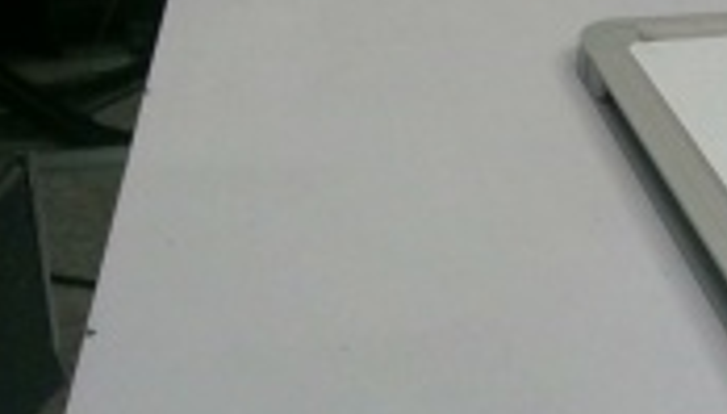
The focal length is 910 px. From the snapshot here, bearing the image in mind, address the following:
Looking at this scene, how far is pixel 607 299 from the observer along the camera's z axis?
0.248 m

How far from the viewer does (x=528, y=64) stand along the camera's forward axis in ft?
1.156

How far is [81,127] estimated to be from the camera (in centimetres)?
134.3

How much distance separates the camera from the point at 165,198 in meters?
0.297

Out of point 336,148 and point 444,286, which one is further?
point 336,148

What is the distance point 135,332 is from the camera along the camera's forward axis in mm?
251

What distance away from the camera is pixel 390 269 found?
0.263 m

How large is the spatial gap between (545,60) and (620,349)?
153 mm

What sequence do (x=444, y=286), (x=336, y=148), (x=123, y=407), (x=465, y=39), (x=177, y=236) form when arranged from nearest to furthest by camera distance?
(x=123, y=407), (x=444, y=286), (x=177, y=236), (x=336, y=148), (x=465, y=39)

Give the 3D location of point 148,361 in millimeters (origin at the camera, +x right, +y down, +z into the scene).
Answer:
(-56, 40, 241)

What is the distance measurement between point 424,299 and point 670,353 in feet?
0.218

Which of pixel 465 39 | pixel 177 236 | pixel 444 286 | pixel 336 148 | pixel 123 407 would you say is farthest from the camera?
pixel 465 39

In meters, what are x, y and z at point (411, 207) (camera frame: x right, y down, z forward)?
(0.015, 0.000, 0.285)

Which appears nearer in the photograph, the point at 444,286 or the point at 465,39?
the point at 444,286

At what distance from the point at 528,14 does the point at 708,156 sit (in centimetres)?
12.8

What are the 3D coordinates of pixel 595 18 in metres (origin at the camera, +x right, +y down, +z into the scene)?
(0.099, -0.081, 0.380)

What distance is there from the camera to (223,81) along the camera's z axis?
1.160ft

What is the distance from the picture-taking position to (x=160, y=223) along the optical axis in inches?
11.30

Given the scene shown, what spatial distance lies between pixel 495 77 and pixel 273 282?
134mm

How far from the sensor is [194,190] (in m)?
0.299

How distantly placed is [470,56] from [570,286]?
0.135 m

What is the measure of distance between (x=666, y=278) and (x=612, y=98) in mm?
84

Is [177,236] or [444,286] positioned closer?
[444,286]
